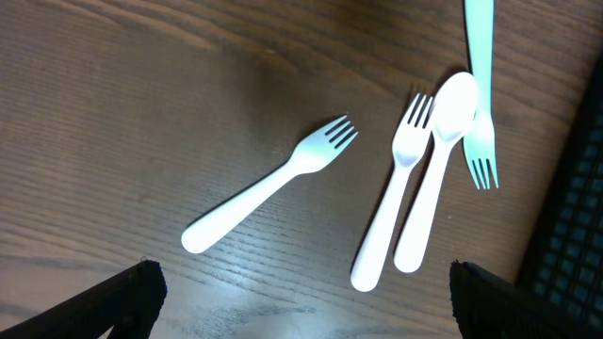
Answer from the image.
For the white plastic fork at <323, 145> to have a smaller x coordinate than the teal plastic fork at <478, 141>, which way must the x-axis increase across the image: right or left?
right
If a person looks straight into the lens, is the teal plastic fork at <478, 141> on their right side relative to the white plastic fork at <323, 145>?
no
